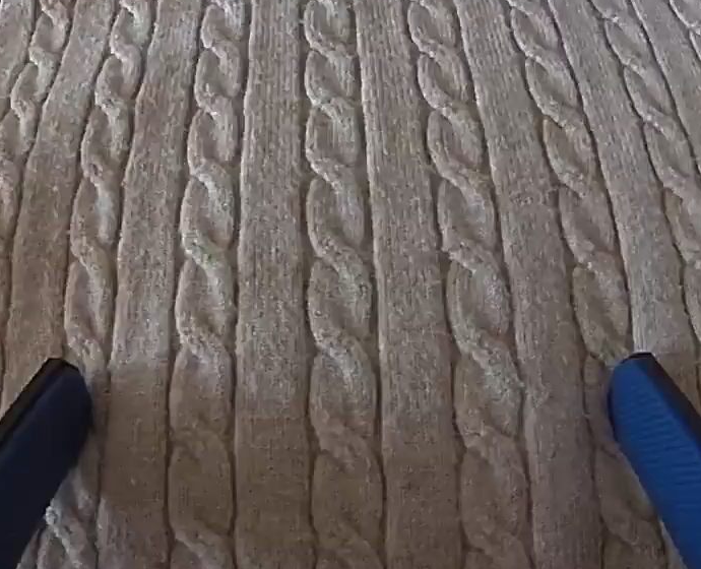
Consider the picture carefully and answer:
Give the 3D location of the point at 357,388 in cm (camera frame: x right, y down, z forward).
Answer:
(0.1, 2.0, 11.7)

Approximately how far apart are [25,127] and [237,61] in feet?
0.19

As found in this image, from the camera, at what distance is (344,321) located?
12.2 cm

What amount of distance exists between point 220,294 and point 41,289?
1.63 inches

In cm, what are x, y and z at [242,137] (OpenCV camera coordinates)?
(-2.5, -3.4, 13.9)

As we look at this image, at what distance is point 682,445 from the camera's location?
0.08 metres

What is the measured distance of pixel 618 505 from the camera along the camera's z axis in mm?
107

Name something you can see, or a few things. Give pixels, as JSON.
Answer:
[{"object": "beige cable-knit sweater", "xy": [355, 139]}]

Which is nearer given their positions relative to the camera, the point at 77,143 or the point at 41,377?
the point at 41,377

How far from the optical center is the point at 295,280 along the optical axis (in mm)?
125

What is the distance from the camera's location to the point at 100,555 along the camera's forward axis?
104mm

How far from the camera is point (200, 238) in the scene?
0.13 meters

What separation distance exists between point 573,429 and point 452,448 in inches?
0.94

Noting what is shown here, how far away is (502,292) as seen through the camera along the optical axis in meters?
0.12

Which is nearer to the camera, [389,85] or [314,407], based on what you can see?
[314,407]

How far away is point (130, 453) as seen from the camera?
112 mm

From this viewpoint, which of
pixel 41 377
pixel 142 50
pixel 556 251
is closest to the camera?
pixel 41 377
